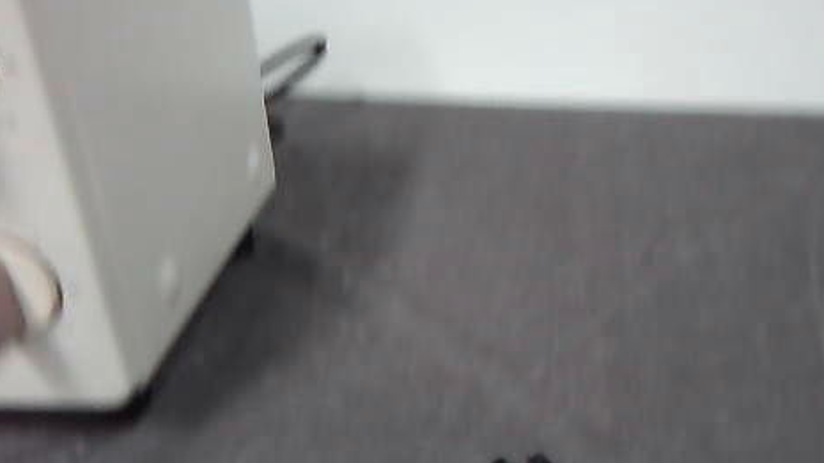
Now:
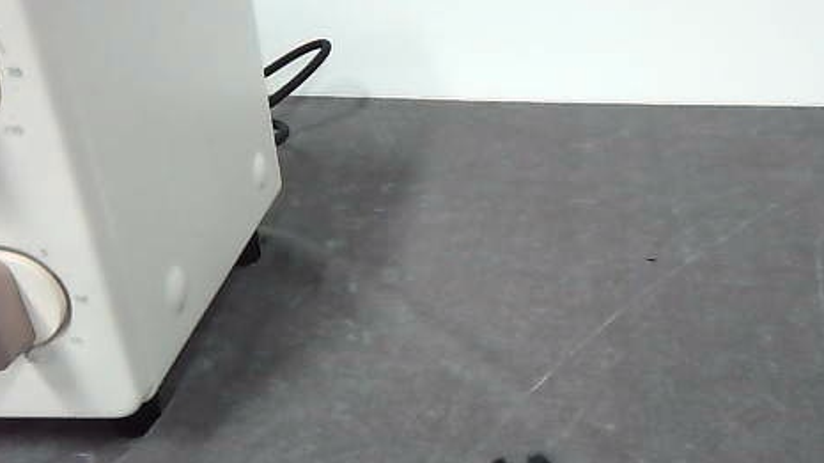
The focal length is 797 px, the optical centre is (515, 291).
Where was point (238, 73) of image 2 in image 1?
[234, 71]
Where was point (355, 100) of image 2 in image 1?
[352, 100]
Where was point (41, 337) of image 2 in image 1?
[32, 326]
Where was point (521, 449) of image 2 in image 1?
[518, 444]
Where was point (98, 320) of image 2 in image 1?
[90, 309]
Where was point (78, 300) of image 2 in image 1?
[70, 290]
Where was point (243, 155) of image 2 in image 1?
[238, 152]
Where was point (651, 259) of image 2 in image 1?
[645, 258]
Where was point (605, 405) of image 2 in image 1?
[598, 398]
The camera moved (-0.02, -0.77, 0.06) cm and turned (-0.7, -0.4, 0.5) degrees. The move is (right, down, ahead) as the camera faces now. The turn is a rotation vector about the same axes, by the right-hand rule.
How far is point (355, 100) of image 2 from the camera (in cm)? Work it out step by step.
In image 1: (352, 100)
Lens distortion: small
Corrected for the turn = (352, 100) rotated by (0.7, 0.4, -0.5) degrees = (356, 91)
Parallax in y = 91 - 100 = -9 px, too small to triangulate
Depth by eye: about 70.0 cm
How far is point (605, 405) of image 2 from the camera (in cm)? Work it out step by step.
In image 1: (598, 398)
Lens distortion: small
Corrected for the turn = (598, 398) rotated by (0.7, 0.4, -0.5) degrees = (604, 387)
Parallax in y = 387 - 405 = -18 px
Pixels from centre = 387 - 291 = 96 px
Depth = (focal length * move down - pixels from centre * move ahead) / parallax = (797 * (-0.77) - 96 * 0.06) / (-18) = (-613.69 - 5.76) / (-18) = -619.45 / (-18) = 34.4 cm
